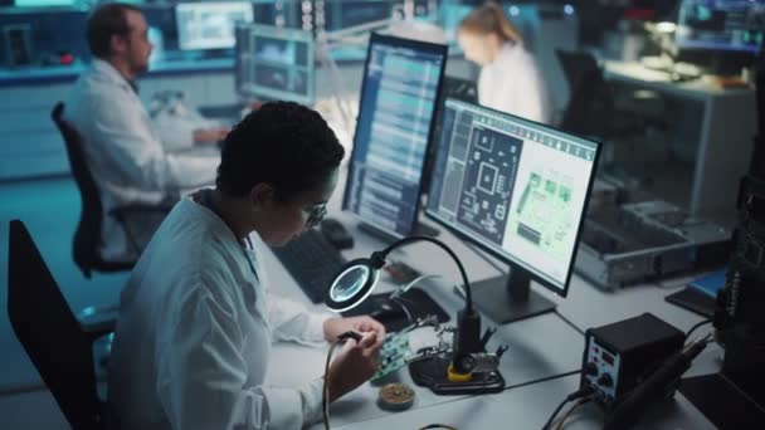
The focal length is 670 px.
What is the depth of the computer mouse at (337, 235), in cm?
187.6
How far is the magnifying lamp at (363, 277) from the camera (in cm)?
122.0
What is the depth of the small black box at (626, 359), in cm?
113.6
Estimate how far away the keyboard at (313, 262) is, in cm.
173.2
